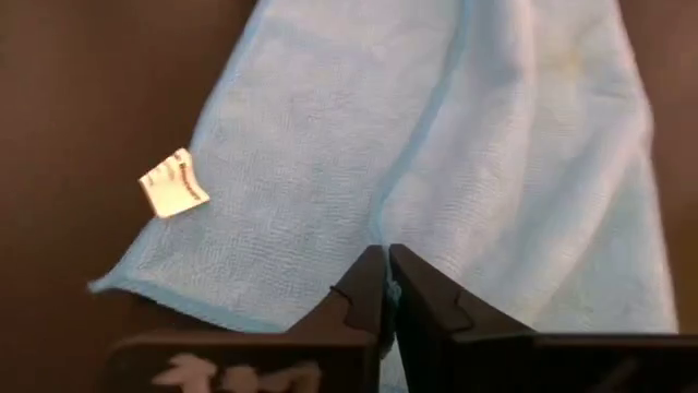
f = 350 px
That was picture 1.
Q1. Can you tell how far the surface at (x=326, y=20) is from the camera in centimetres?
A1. Around 18.0 centimeters.

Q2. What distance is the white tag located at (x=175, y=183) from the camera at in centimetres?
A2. The camera is 13.9 centimeters from the white tag located at (x=175, y=183).

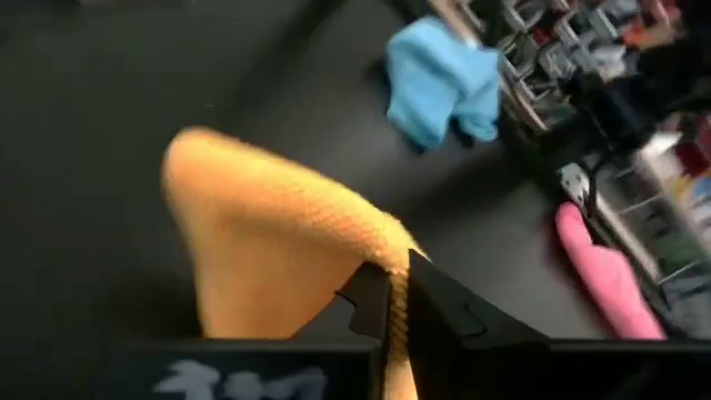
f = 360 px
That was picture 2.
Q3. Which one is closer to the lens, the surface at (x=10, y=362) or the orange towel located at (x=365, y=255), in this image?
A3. It's the orange towel located at (x=365, y=255).

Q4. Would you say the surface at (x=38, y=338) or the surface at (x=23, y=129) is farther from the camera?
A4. It would be the surface at (x=23, y=129).

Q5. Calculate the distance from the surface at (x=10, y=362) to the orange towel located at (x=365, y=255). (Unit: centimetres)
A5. I get 13.2 centimeters.

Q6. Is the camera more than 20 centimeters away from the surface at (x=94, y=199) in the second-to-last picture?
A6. No.

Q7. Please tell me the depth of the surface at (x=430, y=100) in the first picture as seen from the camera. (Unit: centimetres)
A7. I'd say 17.2 centimeters.

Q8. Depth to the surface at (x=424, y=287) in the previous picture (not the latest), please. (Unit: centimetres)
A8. Approximately 7.5 centimeters.

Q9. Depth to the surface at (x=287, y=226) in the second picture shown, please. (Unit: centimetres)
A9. The depth is 10.0 centimeters.

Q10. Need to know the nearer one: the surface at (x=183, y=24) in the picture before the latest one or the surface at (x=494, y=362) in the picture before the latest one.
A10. That would be the surface at (x=494, y=362) in the picture before the latest one.

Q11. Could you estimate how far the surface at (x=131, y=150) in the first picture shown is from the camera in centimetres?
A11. About 14.9 centimeters.

